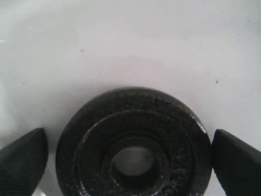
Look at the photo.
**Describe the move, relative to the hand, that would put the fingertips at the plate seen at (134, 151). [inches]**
Go 0.1 inches right, 0.3 inches down and 0.0 inches forward.

